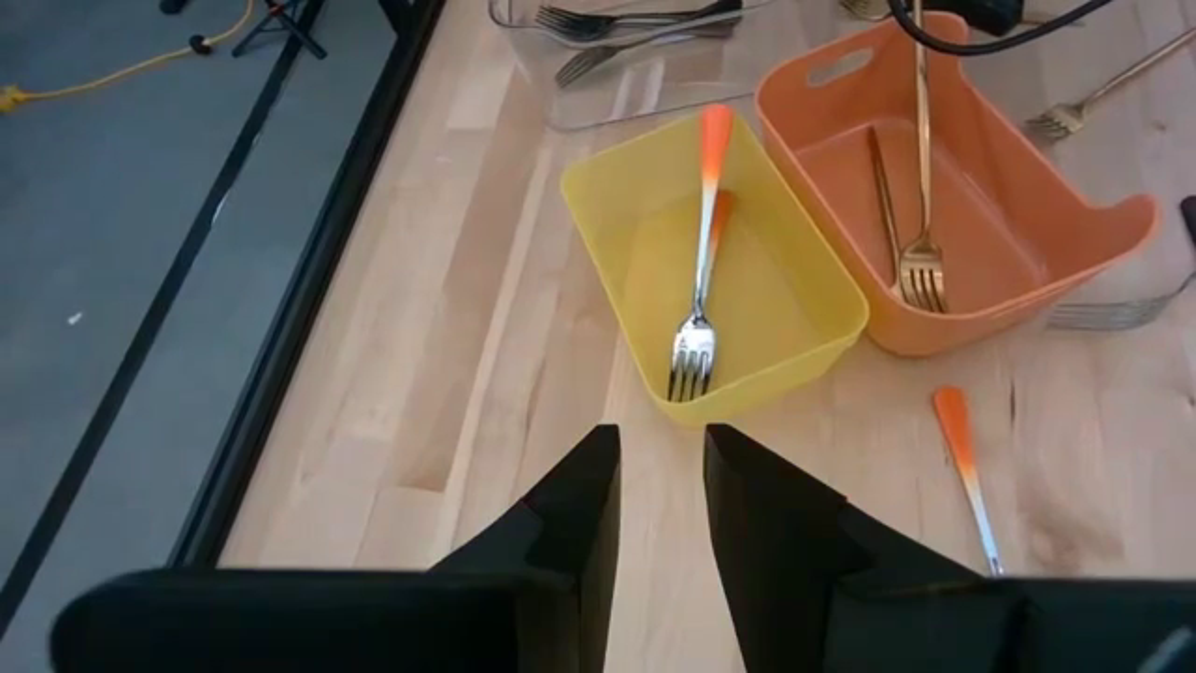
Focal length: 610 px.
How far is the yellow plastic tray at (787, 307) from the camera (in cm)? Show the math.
True size ~ 14.0 cm
Edge pixels: (614, 307), (809, 222)
Size in pixels = sqrt((809 - 614)**2 + (307 - 222)**2) = 213 px
Depth = focal length * true size / size in pixels = 610 * 14.0 / 213 = 40.1 cm
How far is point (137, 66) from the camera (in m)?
2.23
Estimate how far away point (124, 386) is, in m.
1.57
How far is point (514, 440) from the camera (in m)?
0.40
